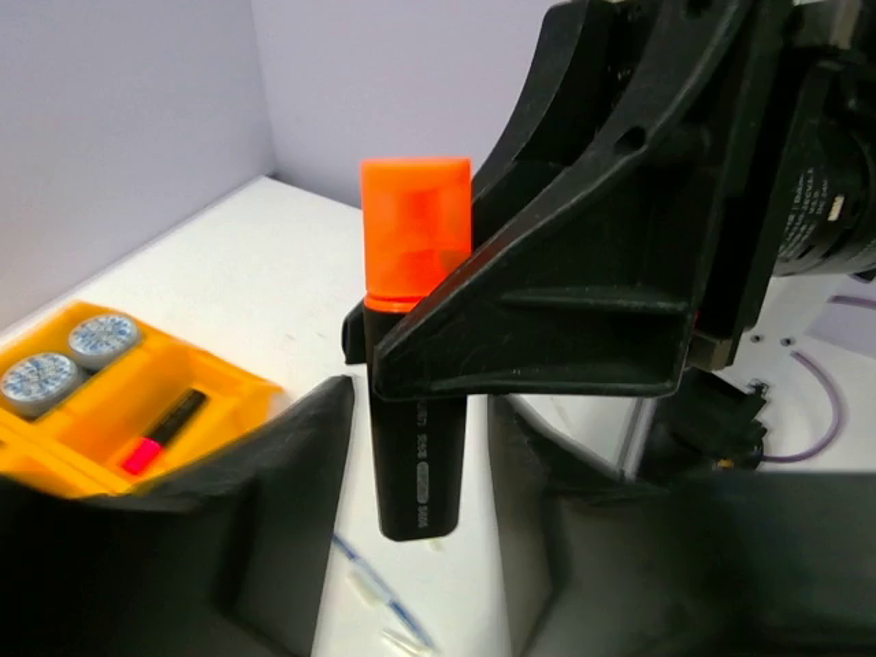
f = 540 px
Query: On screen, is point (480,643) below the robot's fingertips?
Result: Yes.
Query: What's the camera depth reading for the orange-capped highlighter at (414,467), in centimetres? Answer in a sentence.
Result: It's roughly 14.8 centimeters from the lens.
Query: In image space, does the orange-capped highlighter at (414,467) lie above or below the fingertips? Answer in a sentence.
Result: In the 2D image, the orange-capped highlighter at (414,467) is below the fingertips.
